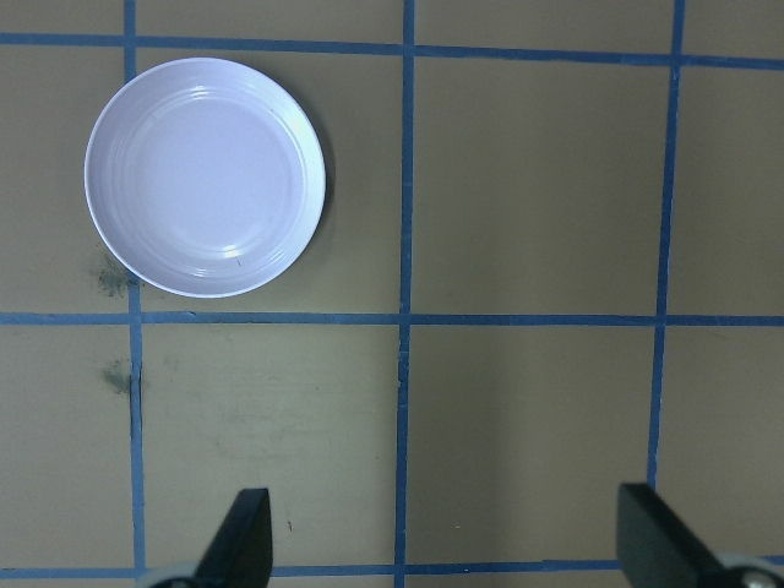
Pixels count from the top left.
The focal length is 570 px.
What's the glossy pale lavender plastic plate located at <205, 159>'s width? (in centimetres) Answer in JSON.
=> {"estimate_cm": 20}
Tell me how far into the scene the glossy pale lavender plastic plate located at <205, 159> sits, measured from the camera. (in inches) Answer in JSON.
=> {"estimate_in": 19}
